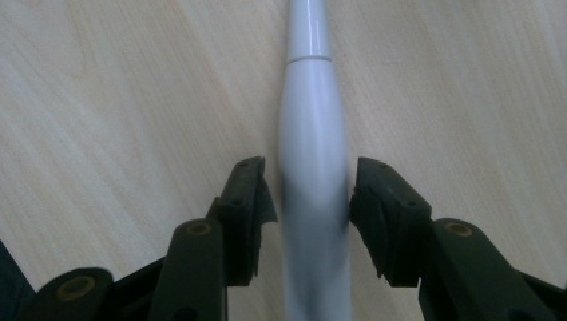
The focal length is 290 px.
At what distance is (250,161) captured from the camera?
0.10 m

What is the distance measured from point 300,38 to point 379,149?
55mm

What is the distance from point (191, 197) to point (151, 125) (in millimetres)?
34

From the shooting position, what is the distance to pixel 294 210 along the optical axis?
0.356 feet

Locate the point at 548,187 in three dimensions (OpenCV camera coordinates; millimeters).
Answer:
(117, 12, 127)

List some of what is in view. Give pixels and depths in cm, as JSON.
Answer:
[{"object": "white handle", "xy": [314, 166], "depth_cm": 10.5}]

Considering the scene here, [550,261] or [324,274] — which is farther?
[550,261]

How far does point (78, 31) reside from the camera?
114 millimetres

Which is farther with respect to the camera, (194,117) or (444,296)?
(194,117)

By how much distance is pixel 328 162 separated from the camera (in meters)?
0.11

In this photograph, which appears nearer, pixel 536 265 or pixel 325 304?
pixel 325 304

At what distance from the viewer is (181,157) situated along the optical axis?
0.394ft

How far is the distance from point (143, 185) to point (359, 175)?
8.7 centimetres

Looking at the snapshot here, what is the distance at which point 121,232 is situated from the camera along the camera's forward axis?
12.2 cm

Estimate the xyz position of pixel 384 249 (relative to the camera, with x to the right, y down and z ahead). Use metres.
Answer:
(0.026, 0.023, 0.074)

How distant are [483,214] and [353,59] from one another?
3.49 inches

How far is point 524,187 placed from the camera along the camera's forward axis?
12.7 centimetres

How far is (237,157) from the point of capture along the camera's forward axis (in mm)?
121
